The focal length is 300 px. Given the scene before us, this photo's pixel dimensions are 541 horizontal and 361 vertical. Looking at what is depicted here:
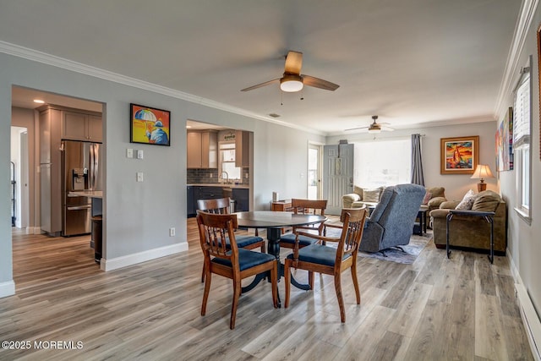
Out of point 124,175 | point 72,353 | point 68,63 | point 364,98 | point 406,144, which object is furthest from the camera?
point 406,144

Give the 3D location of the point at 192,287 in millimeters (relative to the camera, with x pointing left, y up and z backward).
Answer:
(812, -1106, -3088)

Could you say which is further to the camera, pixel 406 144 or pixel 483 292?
pixel 406 144

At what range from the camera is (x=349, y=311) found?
8.29ft

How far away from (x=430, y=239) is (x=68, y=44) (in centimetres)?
590

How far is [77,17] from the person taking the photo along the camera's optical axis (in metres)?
2.34

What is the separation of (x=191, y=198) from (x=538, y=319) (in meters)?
7.42

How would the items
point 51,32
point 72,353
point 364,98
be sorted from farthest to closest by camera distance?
point 364,98
point 51,32
point 72,353

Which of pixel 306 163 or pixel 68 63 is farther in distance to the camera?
pixel 306 163

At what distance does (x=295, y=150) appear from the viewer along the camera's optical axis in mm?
7223

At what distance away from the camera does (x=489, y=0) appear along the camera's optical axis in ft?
6.96

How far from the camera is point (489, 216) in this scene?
3.98 m

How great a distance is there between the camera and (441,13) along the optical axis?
2.29 m

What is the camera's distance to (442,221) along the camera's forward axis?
181 inches

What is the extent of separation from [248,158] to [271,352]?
4.41m

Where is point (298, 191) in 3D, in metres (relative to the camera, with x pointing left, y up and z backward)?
(-0.70, -0.27, -7.39)

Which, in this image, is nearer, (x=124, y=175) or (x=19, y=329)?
(x=19, y=329)

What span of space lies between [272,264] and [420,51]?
100.0 inches

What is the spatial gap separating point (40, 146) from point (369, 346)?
258 inches

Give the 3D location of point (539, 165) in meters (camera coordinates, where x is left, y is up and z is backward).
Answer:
(-1.82, 0.10, -2.01)

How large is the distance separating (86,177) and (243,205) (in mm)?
3101

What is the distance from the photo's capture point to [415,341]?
6.77 feet

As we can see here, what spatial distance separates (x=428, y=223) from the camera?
655 centimetres
